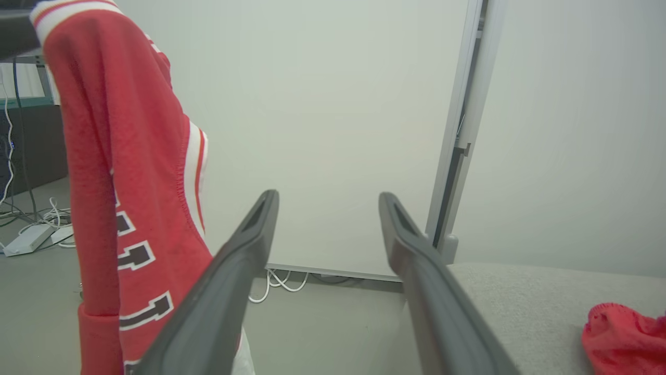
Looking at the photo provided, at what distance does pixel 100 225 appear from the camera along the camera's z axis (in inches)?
5.62

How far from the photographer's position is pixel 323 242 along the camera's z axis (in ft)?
2.538

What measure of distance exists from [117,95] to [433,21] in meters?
0.617

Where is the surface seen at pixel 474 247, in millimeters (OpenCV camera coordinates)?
(414, 178, 730)

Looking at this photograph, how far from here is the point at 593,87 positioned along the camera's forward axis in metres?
0.547

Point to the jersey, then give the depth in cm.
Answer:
(120, 171), 13.1 cm

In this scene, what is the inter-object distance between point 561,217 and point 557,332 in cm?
53.4

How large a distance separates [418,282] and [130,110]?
0.159 metres

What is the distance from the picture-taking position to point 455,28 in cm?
54.5

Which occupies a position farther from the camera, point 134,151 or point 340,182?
point 340,182

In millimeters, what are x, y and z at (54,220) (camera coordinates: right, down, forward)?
(-1235, 158, 1080)

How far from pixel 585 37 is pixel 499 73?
189mm

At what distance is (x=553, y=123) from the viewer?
0.586 m

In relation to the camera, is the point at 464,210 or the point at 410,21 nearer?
the point at 410,21

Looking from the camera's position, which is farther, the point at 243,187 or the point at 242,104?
the point at 243,187

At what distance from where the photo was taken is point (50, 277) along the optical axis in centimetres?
80.5

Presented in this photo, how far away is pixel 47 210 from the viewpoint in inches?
44.61

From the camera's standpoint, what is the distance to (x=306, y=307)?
76.4 cm
